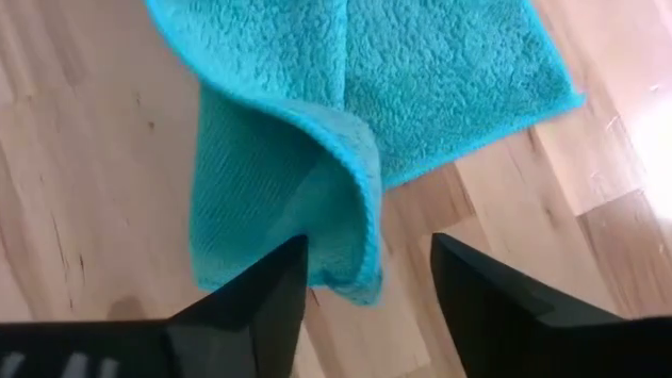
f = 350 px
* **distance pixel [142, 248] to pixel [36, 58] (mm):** 93
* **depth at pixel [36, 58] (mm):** 146
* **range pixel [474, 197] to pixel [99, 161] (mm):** 161
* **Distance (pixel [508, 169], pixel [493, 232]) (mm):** 30
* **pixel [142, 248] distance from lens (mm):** 140
